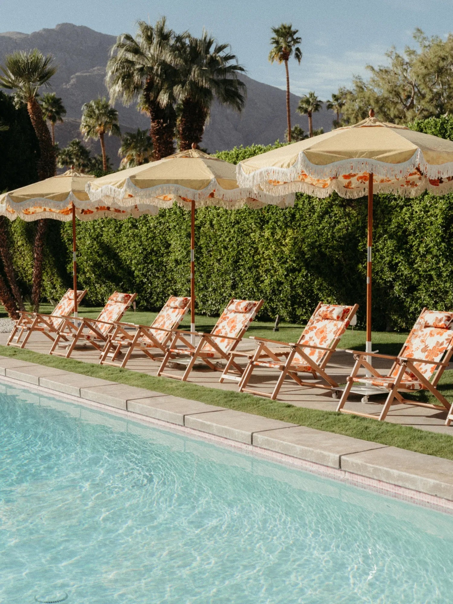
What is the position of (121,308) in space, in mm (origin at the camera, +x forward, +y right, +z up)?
(10812, -1643, -97)

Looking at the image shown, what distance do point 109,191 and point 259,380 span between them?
308 cm

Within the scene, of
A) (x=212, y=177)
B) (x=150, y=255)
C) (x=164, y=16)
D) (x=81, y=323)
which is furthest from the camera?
(x=164, y=16)

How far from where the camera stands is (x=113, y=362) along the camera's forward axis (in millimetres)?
9219

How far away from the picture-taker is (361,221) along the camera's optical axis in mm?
12055

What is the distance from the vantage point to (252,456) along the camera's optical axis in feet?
18.0

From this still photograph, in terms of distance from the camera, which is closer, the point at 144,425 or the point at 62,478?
the point at 62,478

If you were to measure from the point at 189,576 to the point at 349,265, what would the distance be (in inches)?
366

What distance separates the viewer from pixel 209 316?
51.8 ft

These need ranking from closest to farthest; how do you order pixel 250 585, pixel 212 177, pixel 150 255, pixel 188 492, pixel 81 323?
1. pixel 250 585
2. pixel 188 492
3. pixel 212 177
4. pixel 81 323
5. pixel 150 255

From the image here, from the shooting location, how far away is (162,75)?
89.9ft

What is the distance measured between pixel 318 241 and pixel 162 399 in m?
6.73

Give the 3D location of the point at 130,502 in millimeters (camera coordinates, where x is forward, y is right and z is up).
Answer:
(4812, -668, -1405)

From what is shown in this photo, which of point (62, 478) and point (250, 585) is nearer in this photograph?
point (250, 585)

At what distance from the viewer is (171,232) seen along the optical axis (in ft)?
52.5

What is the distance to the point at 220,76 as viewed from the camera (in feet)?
94.4

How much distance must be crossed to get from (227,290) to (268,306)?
1182mm

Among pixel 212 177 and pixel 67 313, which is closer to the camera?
pixel 212 177

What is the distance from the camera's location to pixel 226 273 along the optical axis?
14867mm

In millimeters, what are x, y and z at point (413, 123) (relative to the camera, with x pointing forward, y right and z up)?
(11477, 3123, 2967)

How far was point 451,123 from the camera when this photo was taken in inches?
424

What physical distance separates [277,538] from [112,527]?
105 centimetres

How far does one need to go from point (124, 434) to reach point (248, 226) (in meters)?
8.46
